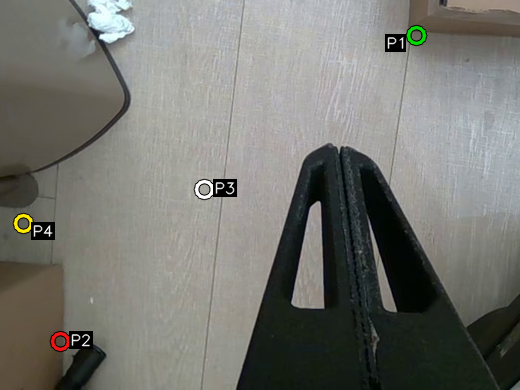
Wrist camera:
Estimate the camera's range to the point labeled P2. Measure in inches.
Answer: The camera is 25.5 inches from the point labeled P2.
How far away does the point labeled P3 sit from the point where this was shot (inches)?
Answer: Somewhere near 24.6 inches.
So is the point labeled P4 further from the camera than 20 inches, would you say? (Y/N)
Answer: Y
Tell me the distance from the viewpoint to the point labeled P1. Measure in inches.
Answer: 23.1 inches from the camera.
